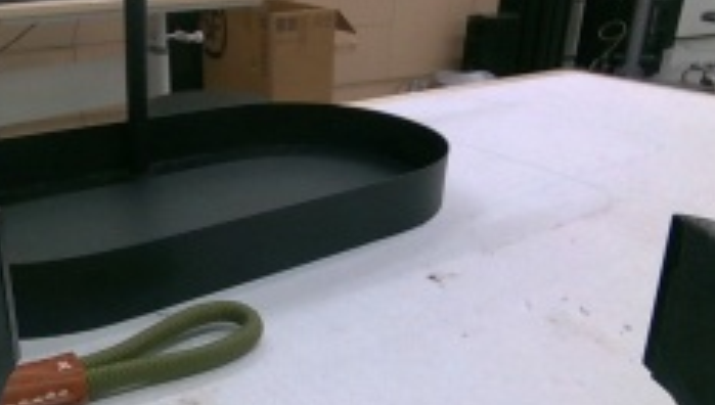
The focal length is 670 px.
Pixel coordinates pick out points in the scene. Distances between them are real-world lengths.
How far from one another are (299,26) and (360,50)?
1002 mm

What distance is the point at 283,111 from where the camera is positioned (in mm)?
446

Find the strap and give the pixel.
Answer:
[142,357]

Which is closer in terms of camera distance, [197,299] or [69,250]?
[197,299]

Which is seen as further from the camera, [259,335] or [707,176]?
[707,176]

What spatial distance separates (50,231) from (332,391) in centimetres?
17.0

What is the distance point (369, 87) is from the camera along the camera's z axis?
3.532 metres

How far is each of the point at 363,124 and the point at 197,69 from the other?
2326 mm

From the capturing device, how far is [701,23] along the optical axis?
180.67 inches

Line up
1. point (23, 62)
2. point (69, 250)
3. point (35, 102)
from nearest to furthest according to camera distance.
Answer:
point (69, 250)
point (35, 102)
point (23, 62)

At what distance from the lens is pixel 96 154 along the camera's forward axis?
370 mm

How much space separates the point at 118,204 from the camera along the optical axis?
34.0 cm

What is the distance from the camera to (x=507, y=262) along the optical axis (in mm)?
315

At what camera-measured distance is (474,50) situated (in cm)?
368.1

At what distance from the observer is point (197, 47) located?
2586 mm

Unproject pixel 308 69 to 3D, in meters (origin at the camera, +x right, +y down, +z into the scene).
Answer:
(-0.195, -0.507, 2.533)

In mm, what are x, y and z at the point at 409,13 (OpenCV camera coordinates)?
(256, -985, 3544)

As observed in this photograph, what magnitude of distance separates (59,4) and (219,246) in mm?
1411
